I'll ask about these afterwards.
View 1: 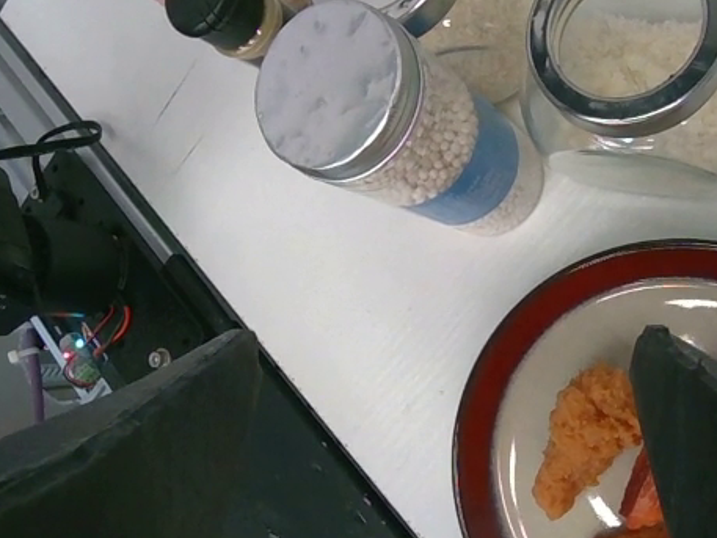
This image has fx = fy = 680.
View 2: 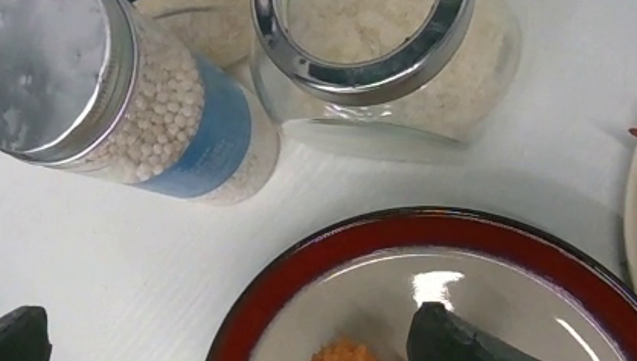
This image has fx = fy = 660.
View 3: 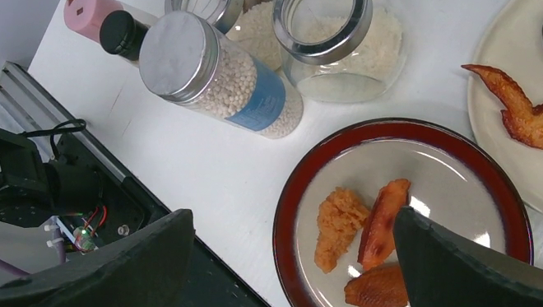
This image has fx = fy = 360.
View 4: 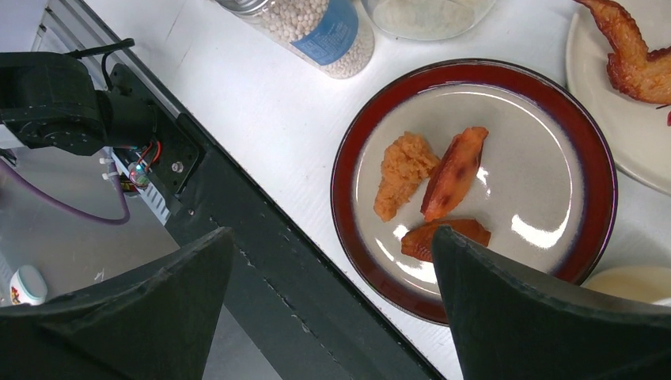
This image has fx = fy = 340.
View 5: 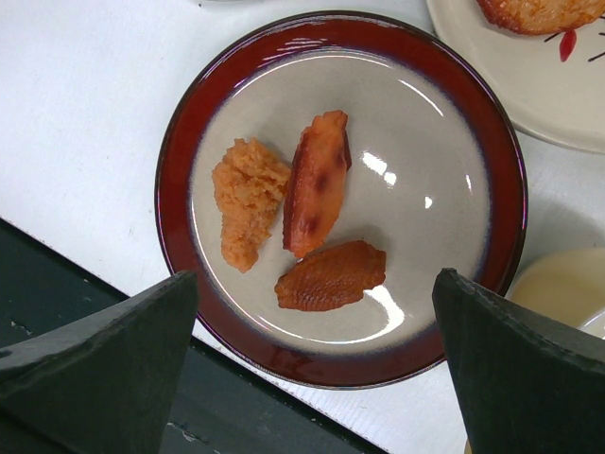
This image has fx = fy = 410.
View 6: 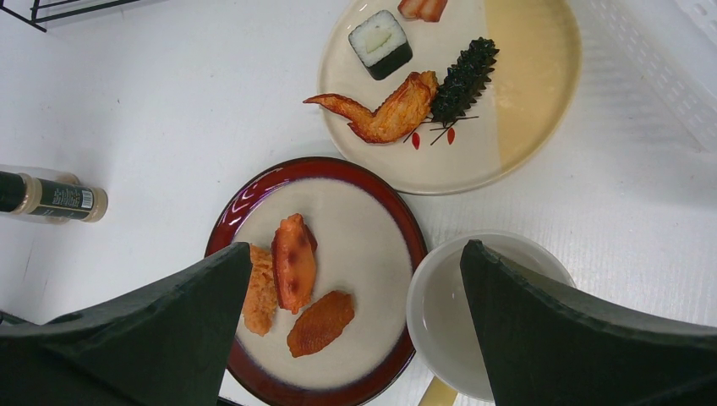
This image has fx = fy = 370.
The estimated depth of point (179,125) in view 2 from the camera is 0.22 meters.
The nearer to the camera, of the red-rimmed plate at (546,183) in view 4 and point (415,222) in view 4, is the red-rimmed plate at (546,183) in view 4.
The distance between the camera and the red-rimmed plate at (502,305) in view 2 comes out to 0.28 meters.
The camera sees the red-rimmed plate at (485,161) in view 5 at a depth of 0.20 meters.
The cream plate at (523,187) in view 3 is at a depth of 0.25 meters.
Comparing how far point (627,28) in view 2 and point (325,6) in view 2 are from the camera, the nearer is point (325,6) in view 2.
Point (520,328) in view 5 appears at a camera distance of 0.09 meters.
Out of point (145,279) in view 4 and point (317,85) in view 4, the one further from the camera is point (317,85) in view 4.
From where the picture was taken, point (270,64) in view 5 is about 0.22 meters away.
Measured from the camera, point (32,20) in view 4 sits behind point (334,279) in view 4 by 0.21 meters.
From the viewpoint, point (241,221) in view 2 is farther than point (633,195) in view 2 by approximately 0.05 meters.
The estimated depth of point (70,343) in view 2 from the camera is 0.34 meters.
